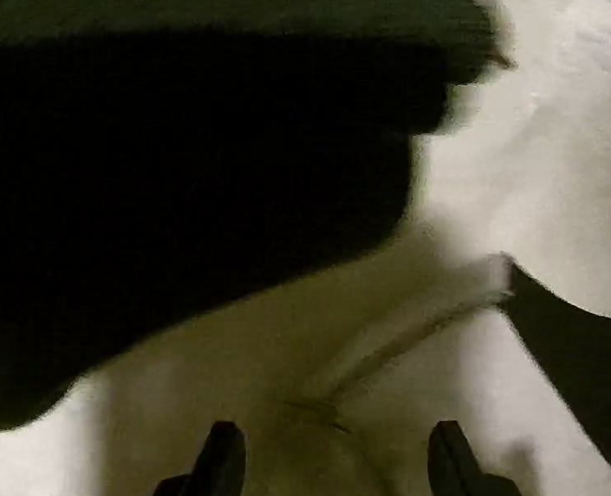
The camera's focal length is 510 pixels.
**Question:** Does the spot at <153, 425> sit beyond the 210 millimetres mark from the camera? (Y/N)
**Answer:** N

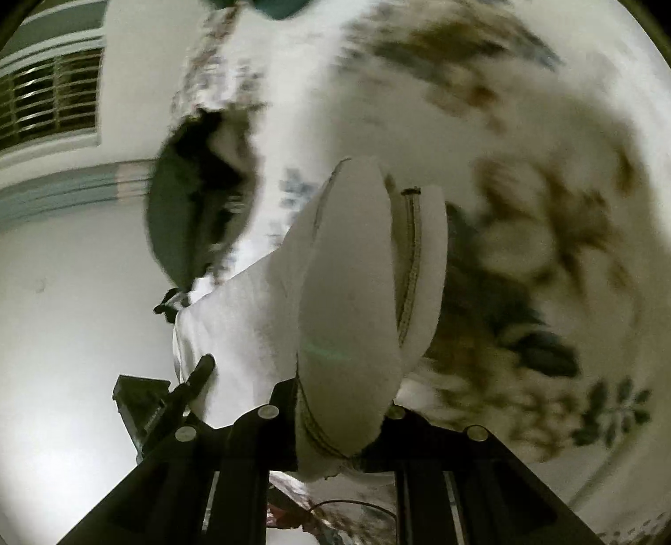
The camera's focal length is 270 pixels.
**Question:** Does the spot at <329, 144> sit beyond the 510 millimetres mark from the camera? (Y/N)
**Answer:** N

